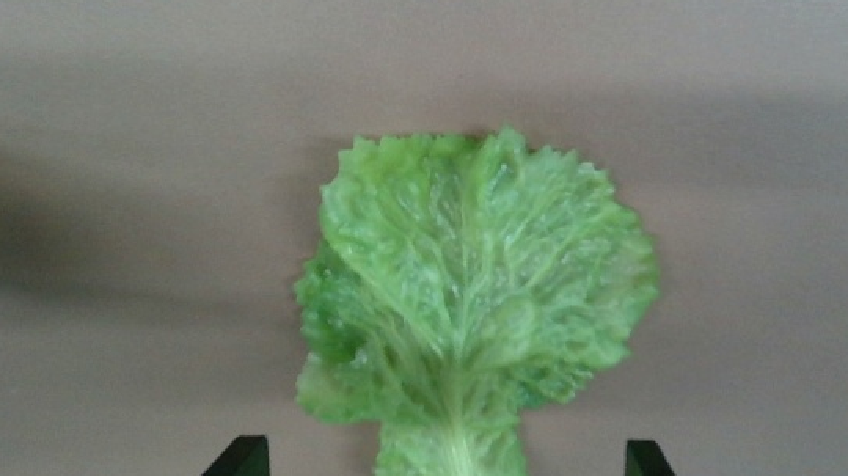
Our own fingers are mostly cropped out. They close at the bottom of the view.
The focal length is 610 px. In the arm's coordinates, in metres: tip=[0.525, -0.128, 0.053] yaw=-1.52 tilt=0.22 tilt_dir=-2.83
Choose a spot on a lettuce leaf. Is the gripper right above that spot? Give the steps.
Lettuce leaf: pixel (468, 322)
Spot straight below the gripper: (451, 381)
Offset right in the picture ~ 0.006 m
Offset up in the picture ~ 0.020 m
Picture right, in the arm's axes = (cos(yaw), sin(yaw)) = (cos(-1.52), sin(-1.52)) = (0.051, -0.999)
Picture up, in the arm's axes = (-sin(yaw), cos(yaw)) = (0.999, 0.051)
Move = offset right * picture right + offset up * picture up = 0.006 * (0.051, -0.999) + 0.020 * (0.999, 0.051) = (0.020, -0.005) m
Target = tip + move = (0.525, -0.128) + (0.020, -0.005) = (0.545, -0.133) m
Length of the move = sqrt(0.020**2 + (-0.005)**2) = 0.021 m
Lined up (within 0.02 m)? 0.021 >= 0.02, so no
